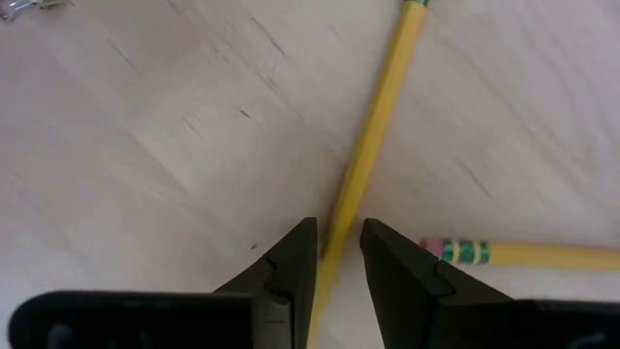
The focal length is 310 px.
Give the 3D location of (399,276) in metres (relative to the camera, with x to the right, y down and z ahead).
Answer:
(0.020, 0.023, 0.073)

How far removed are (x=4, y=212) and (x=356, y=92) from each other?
12.4cm

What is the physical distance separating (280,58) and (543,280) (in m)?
0.111

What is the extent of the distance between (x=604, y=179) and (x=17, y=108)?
0.189 metres

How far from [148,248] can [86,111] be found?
0.049 metres

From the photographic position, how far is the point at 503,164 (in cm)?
9.8

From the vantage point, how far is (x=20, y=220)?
0.105 metres

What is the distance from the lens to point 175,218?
103mm

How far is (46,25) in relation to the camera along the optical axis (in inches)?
3.85

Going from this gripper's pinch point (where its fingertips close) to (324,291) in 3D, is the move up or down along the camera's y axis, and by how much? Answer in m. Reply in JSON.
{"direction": "down", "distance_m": 0.018}

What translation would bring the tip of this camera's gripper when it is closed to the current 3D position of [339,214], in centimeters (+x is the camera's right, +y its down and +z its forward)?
(-0.2, -0.7, -1.0)

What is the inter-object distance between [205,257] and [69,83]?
7.1cm

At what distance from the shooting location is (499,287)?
0.103 m

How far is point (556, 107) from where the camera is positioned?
0.096 meters

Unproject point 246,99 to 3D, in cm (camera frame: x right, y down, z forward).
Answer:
(-2.1, -2.5, 9.9)

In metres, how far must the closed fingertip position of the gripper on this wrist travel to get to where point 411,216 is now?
0.024

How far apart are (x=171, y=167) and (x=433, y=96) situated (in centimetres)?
8.6

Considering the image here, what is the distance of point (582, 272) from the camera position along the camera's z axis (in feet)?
0.332

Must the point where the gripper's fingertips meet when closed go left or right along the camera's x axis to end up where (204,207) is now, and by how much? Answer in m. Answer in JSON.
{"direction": "left", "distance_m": 0.045}

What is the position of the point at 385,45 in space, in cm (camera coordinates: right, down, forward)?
(2.2, -4.1, 9.6)

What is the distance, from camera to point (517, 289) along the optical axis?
103 mm

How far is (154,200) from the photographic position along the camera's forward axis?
0.338 ft
